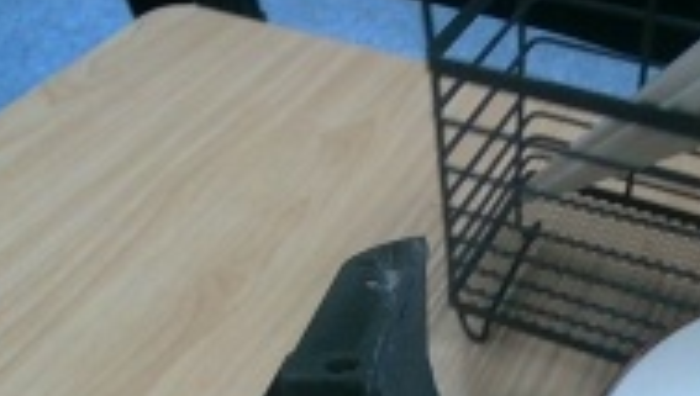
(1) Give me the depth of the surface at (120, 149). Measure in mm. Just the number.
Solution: 436
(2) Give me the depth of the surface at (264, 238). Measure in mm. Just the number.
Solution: 371
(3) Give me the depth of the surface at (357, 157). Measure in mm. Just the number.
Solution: 407
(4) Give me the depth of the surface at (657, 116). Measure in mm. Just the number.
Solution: 194
